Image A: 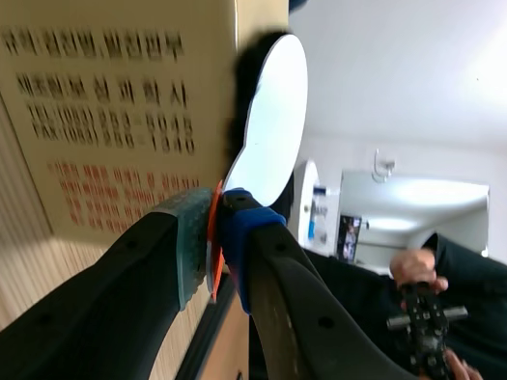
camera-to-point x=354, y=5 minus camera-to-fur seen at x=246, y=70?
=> around 118.6 cm
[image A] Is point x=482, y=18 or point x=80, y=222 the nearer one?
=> point x=80, y=222
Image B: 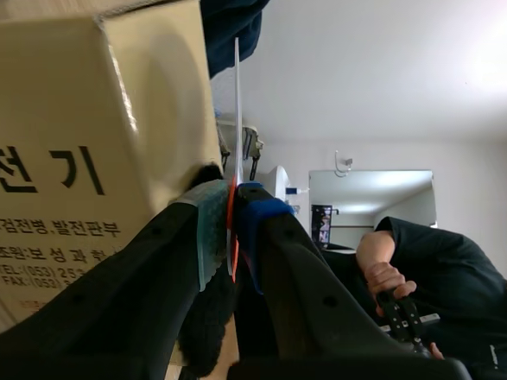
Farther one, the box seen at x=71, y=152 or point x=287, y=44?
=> point x=287, y=44
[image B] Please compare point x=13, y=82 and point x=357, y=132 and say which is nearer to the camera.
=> point x=13, y=82
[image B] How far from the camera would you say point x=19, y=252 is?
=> around 15.6 cm
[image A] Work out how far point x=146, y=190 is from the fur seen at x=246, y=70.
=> around 6.4 cm
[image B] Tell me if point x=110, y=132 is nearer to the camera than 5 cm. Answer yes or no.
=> no
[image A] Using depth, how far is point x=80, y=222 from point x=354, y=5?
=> around 138.5 cm
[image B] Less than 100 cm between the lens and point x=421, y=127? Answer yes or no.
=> no
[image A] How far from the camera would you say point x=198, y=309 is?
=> around 44.7 cm
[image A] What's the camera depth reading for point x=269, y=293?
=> around 8.3 cm
